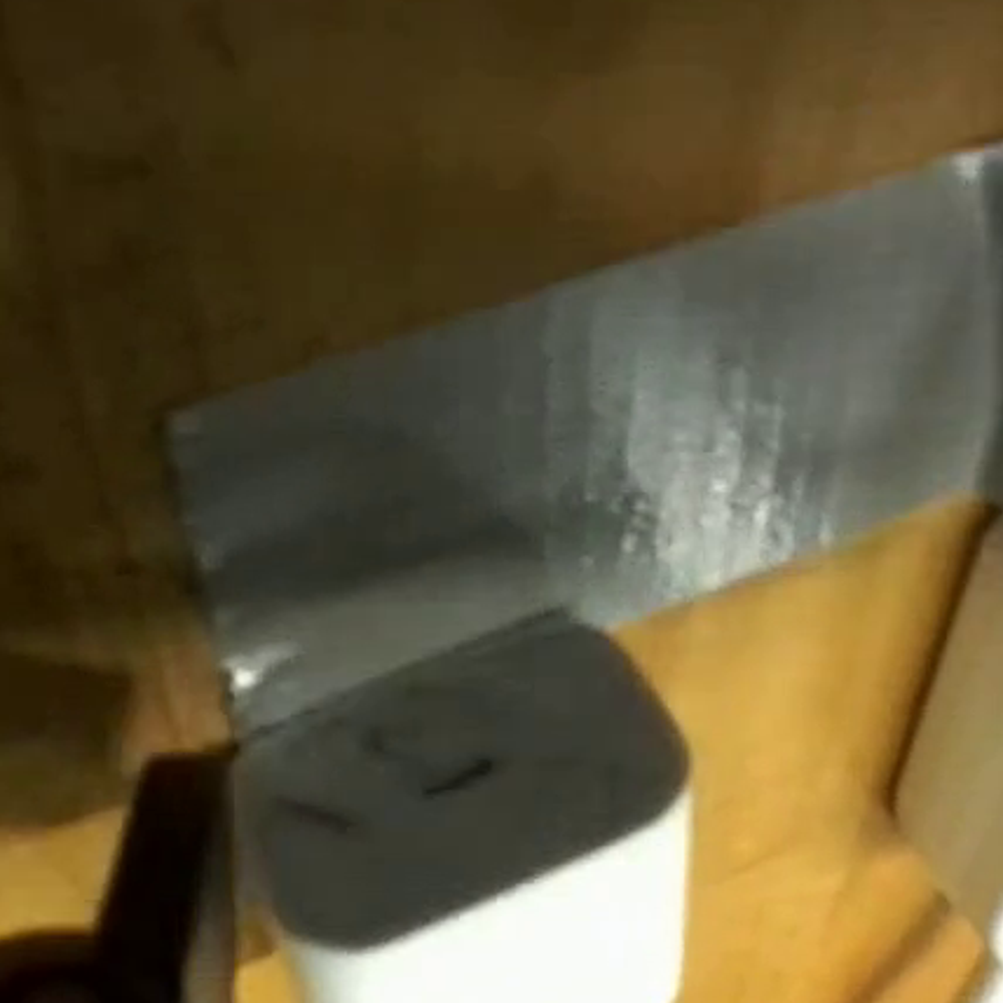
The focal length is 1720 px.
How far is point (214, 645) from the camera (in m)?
0.155
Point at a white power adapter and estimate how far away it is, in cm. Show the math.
Position in the image: (469, 800)
Endpoints: (289, 951), (687, 783)
Apparent span = sqrt((687 - 289)**2 + (951 - 783)**2) = 432 px
True span ~ 3.9 cm
Distance from the camera = focal length * true span / apparent span = 1720 * 3.9 / 432 = 15.5 cm
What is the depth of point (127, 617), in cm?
14.7
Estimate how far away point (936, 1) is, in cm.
13.5
